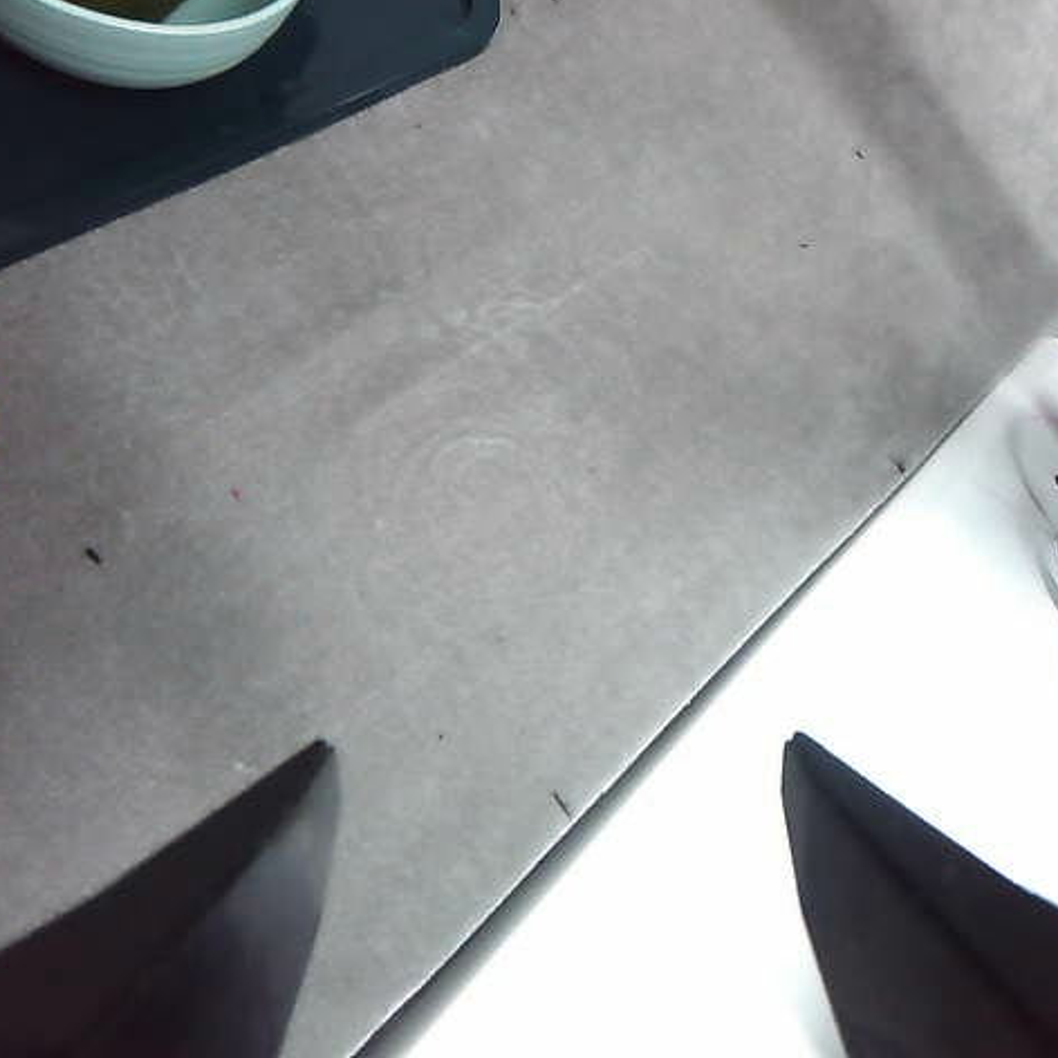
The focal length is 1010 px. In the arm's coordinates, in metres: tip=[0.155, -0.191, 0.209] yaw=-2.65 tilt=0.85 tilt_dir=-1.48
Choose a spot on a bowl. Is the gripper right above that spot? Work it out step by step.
Bowl: at (131, 48)
Going straight down, the gripper lands at: (287, 880)
Gap right in the picture: about -0.077 m
Gap up in the picture: about 0.218 m
Picture right, in the arm's axes = (cos(yaw), sin(yaw)) = (cos(-2.65), sin(-2.65)) = (-0.882, -0.472)
Picture up, in the arm's axes = (-sin(yaw), cos(yaw)) = (0.472, -0.882)
Move = gap right * picture right + gap up * picture up = -0.077 * (-0.882, -0.472) + 0.218 * (0.472, -0.882) = (0.171, -0.156) m
Target = tip + move = (0.155, -0.191) + (0.171, -0.156) = (0.326, -0.347) m
Length of the move = sqrt(0.171^2 + (-0.156)^2) = 0.231 m
Lined up (within 0.02 m)? 0.231 >= 0.02, so no
